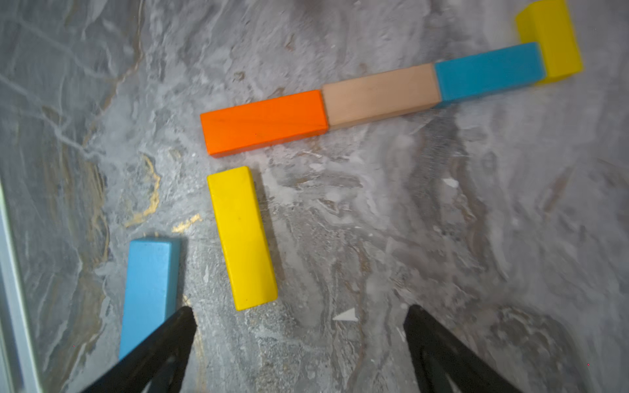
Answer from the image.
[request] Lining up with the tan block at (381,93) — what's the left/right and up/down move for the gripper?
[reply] 2.3 inches to the right, 3.0 inches up
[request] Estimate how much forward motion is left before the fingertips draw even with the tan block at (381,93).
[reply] Around 4.6 inches
